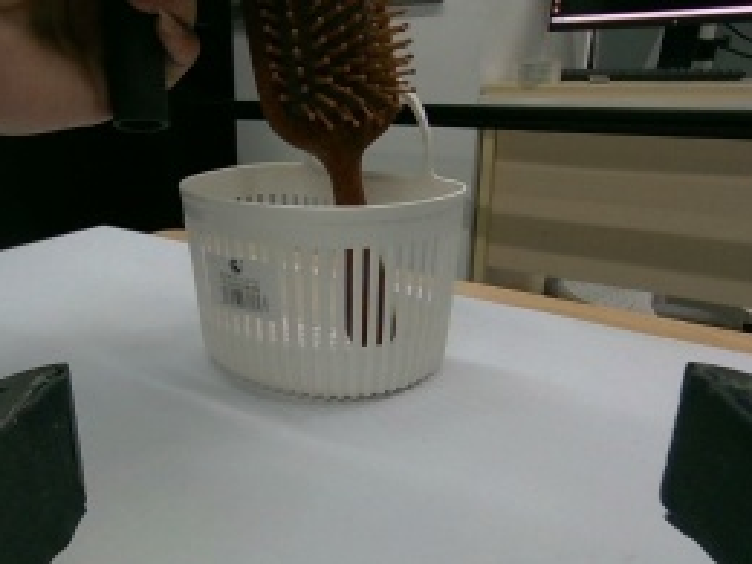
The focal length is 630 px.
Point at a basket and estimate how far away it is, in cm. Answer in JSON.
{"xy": [325, 279], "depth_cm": 29.7}
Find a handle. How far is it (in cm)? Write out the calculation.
Pixel: (131, 62)
Opposite edges: (105, 68), (162, 63)
Size in pixels = √((162 − 105)² + (68 − 63)²) = 57 px
True size ≈ 2.4 cm
Depth = focal length × true size ÷ size in pixels = 630 × 2.4 ÷ 57 = 26.5 cm
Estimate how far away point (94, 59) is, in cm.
26.0
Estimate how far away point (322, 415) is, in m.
0.315
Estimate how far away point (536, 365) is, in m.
0.364
